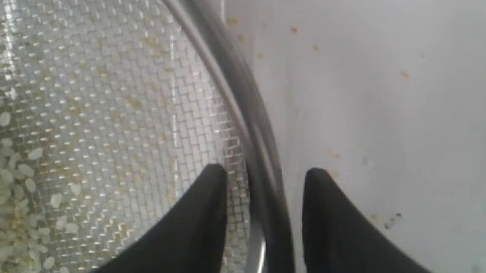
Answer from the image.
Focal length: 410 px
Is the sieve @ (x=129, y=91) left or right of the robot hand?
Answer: Left.
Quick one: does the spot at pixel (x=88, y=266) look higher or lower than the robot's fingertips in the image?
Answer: Lower.
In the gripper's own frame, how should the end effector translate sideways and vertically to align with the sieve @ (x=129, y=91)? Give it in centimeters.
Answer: Left 4.5 centimeters, up 2.6 centimeters.
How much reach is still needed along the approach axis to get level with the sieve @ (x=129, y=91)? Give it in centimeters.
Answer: 3.0 centimeters.
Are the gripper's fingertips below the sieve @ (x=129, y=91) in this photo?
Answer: Yes.
